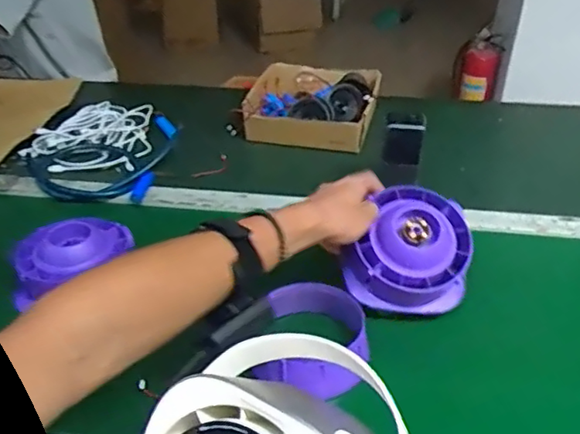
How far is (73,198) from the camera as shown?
2.741 feet

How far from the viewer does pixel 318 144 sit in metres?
0.960

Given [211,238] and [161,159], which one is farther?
[161,159]

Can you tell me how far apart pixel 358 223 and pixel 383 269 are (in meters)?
0.057

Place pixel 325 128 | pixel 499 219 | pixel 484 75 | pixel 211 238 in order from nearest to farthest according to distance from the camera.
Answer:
pixel 211 238 < pixel 499 219 < pixel 325 128 < pixel 484 75

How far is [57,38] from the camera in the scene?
1.102m

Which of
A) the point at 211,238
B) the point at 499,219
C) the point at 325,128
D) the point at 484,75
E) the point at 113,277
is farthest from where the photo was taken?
the point at 484,75

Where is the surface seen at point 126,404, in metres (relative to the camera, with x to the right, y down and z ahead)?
(-0.154, 0.176, 0.570)

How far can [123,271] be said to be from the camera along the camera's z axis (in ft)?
1.367

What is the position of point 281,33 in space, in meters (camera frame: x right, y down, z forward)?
(-0.041, -0.848, 2.815)

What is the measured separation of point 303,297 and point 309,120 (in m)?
0.406

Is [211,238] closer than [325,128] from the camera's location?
Yes

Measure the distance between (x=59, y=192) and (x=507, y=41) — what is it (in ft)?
6.054

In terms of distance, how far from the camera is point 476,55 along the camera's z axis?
2226 millimetres

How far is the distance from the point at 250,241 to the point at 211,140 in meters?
0.504

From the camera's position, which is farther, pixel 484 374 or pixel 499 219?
pixel 499 219

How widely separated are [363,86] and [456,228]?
44.8 cm

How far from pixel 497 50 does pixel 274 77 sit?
4.582 ft

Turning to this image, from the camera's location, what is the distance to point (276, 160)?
3.164ft

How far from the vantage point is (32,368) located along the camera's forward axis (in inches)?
14.24

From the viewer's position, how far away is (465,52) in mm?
2255

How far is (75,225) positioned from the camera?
2.280ft

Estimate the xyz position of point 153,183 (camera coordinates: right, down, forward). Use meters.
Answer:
(-0.194, -0.048, 0.863)
